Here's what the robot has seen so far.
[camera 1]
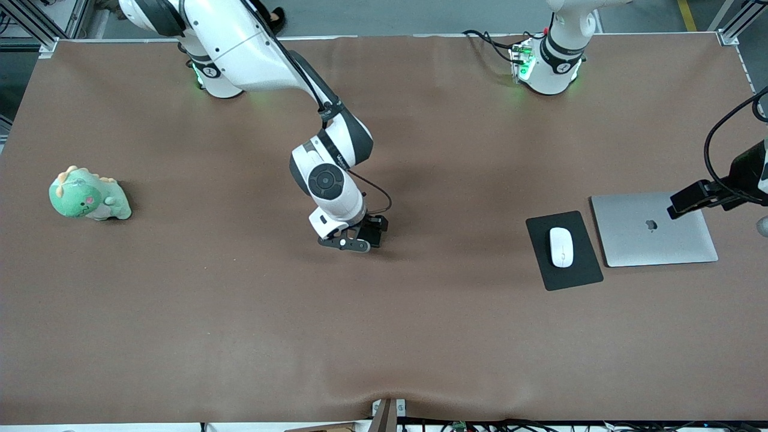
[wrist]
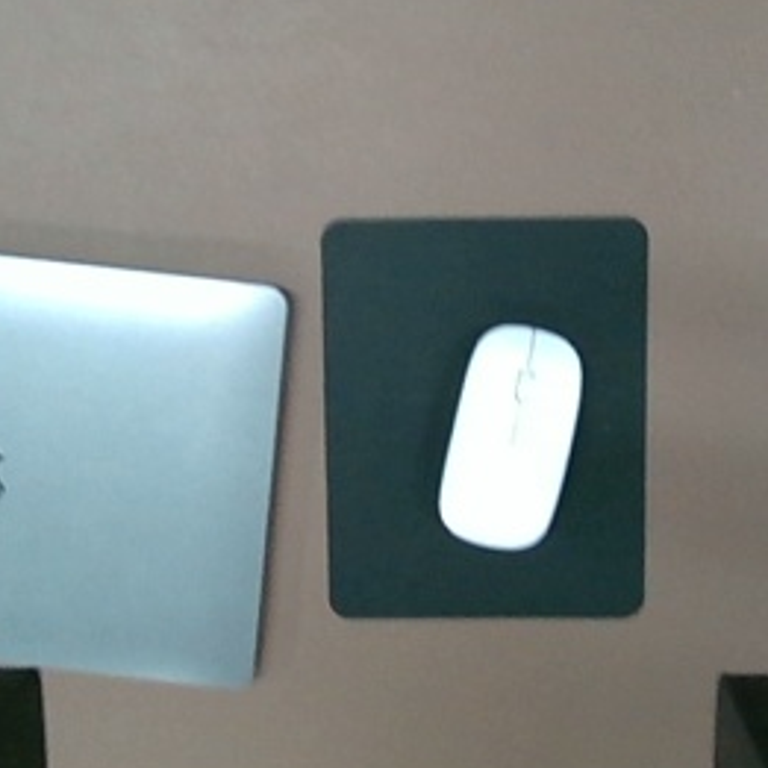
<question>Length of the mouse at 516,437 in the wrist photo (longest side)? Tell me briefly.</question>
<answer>Tip to tip, the mouse at 516,437 in the wrist photo measures about 0.112 m.</answer>
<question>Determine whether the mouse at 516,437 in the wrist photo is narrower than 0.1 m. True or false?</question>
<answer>True</answer>
